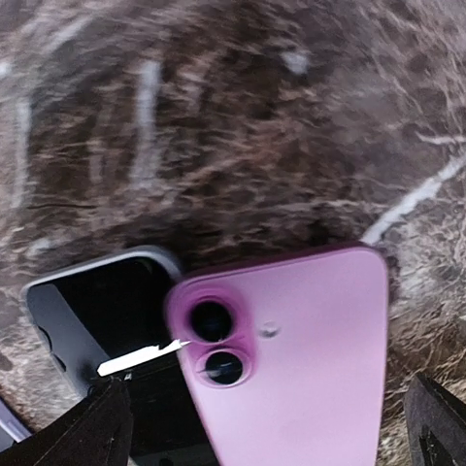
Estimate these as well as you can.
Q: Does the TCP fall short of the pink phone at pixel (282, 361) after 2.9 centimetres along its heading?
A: no
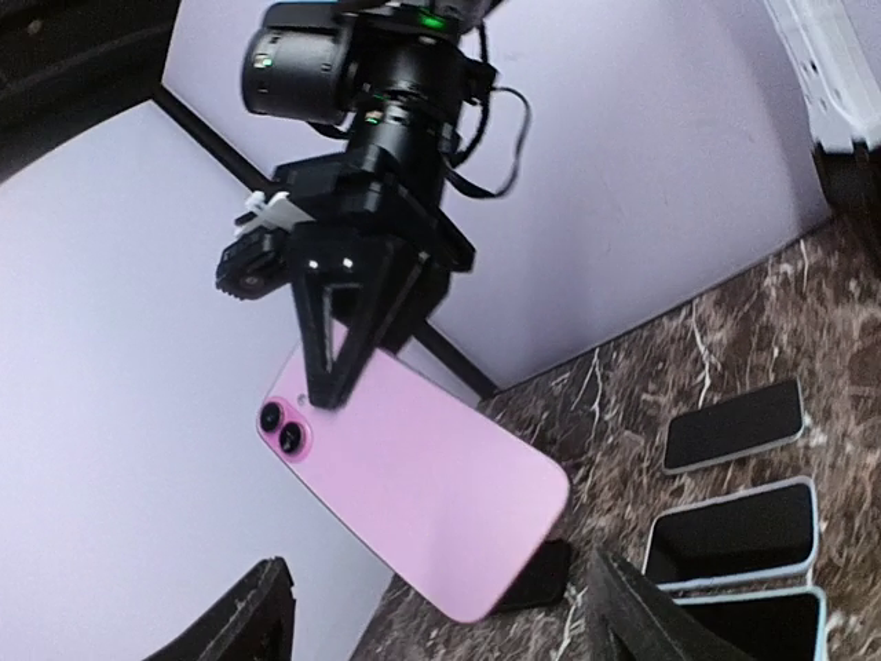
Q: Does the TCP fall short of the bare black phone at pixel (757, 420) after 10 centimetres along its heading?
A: yes
